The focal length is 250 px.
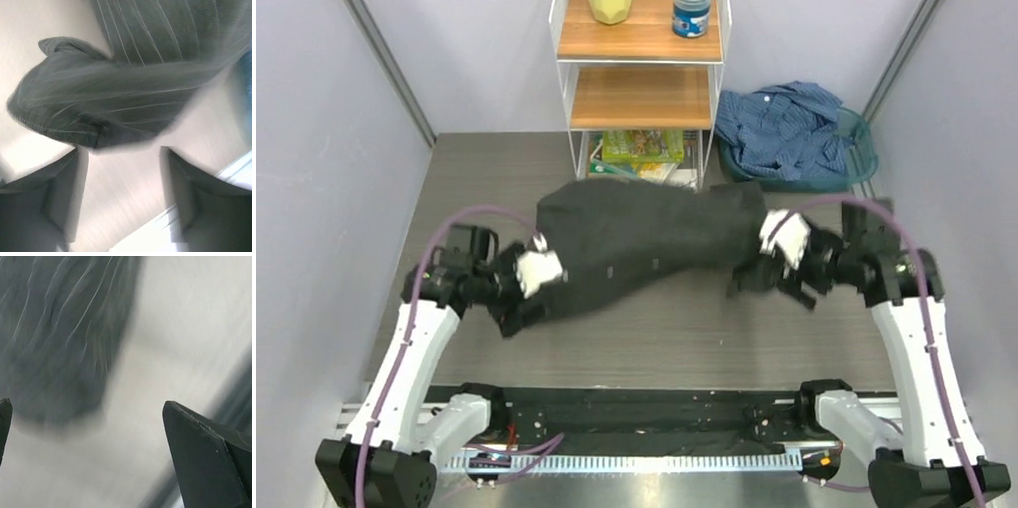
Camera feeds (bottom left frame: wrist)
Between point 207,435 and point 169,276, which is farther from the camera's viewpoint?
point 169,276

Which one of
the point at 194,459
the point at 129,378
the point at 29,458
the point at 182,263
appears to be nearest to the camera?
the point at 194,459

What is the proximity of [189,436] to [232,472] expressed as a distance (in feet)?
0.107

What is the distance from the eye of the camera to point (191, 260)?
0.255 meters

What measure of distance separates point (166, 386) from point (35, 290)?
0.583 feet

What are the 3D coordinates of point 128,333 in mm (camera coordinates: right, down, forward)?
(2, -53, 277)

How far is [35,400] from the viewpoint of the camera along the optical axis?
0.997 ft

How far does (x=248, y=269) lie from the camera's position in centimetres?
25.6

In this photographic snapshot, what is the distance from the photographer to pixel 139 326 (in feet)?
0.901

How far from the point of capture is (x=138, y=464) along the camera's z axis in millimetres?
325

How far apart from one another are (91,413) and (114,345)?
87 mm

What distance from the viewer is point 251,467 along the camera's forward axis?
0.075 m

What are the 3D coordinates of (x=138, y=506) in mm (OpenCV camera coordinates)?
(16, 166, 345)

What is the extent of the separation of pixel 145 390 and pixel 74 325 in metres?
0.108

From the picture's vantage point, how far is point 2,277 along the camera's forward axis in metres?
0.255

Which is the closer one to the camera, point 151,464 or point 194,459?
point 194,459

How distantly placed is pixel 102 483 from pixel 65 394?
0.432ft

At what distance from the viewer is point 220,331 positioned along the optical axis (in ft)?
0.901

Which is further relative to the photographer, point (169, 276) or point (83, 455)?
point (83, 455)

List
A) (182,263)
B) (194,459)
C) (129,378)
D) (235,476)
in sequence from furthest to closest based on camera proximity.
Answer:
1. (129,378)
2. (182,263)
3. (194,459)
4. (235,476)

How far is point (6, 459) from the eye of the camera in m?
0.331

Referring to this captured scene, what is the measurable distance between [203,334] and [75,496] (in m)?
0.264

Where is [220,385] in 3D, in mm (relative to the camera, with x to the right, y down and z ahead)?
(103, 4, 292)
